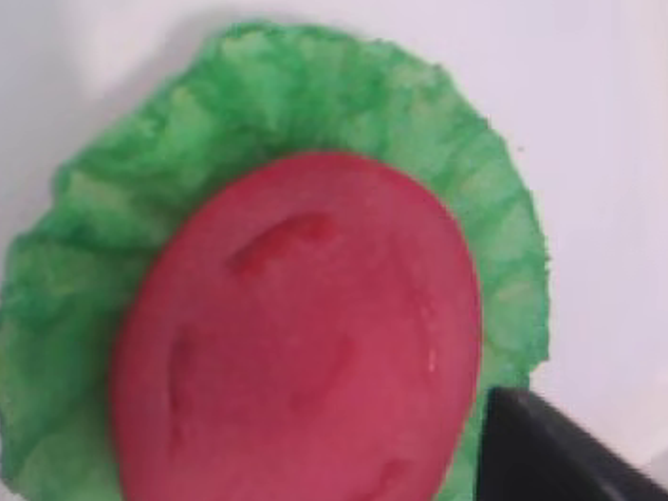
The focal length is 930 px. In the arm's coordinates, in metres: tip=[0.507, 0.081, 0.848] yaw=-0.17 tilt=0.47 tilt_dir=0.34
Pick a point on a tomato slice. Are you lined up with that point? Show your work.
Tomato slice: pixel (295, 369)
Going straight down, the gripper lands at: (136, 340)
Offset right in the picture: about 0.028 m
Offset up in the picture: about -0.007 m
Picture right, in the arm's axes = (cos(yaw), sin(yaw)) = (cos(-0.17), sin(-0.17)) = (0.986, -0.169)
Picture up, in the arm's axes = (-sin(yaw), cos(yaw)) = (0.169, 0.986)
Move = offset right * picture right + offset up * picture up = 0.028 * (0.986, -0.169) + (-0.007) * (0.169, 0.986) = (0.026, -0.012) m
Target = tip + move = (0.507, 0.081) + (0.026, -0.012) = (0.533, 0.069) m
Distance to move = sqrt(0.026^2 + (-0.012)^2) = 0.029 m
Lined up (within 0.02 m)? 0.029 >= 0.02, so no
